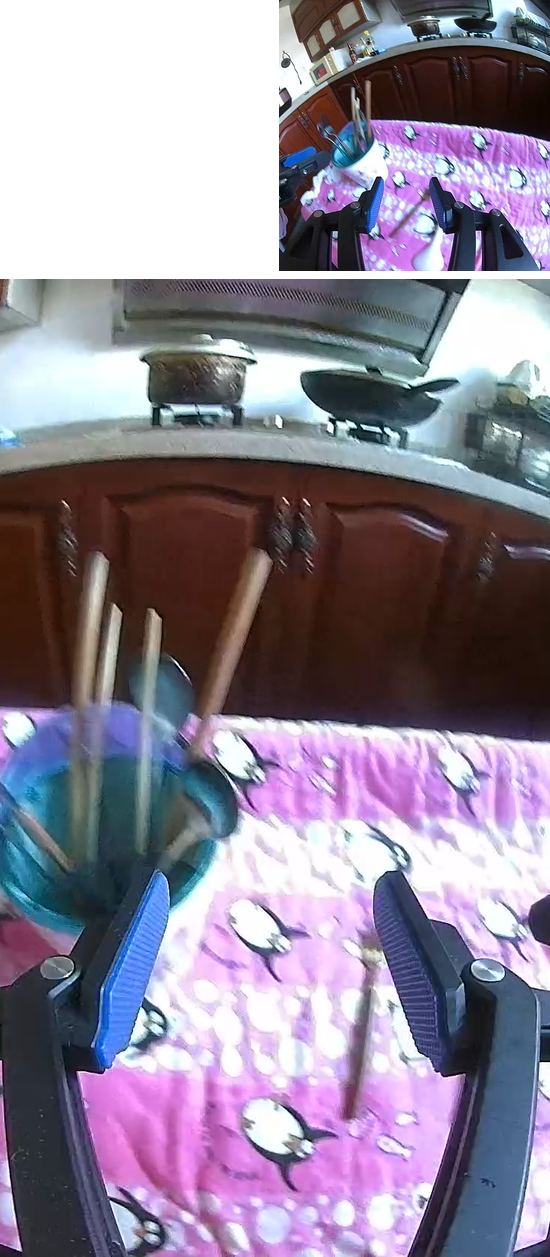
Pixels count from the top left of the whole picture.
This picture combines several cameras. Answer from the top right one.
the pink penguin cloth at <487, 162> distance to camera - 27cm
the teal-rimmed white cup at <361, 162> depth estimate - 24cm
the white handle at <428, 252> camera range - 16cm
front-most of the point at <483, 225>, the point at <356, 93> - the point at <483, 225>
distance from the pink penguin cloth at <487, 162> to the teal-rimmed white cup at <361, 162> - 28cm
